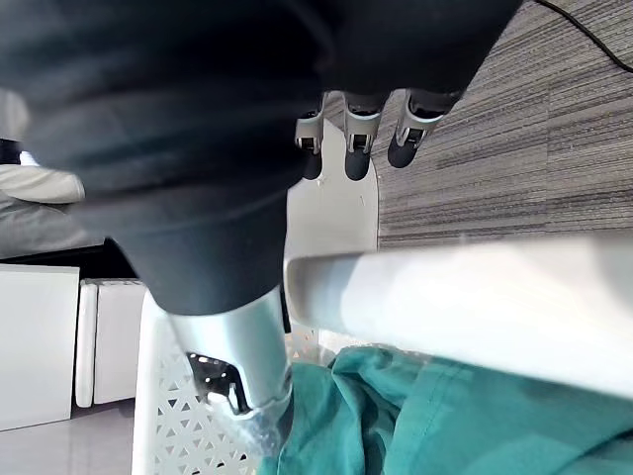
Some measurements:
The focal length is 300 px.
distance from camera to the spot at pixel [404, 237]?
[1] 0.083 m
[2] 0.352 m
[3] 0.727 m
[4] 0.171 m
3
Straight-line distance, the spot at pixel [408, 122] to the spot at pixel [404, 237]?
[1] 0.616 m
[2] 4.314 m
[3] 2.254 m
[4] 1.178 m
1
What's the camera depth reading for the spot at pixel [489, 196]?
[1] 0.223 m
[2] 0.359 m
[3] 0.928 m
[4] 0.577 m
4
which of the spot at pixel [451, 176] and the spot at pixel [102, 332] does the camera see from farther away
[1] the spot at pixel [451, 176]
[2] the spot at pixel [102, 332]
1
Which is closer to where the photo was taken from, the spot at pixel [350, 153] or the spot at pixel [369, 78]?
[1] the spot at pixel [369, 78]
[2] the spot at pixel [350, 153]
1
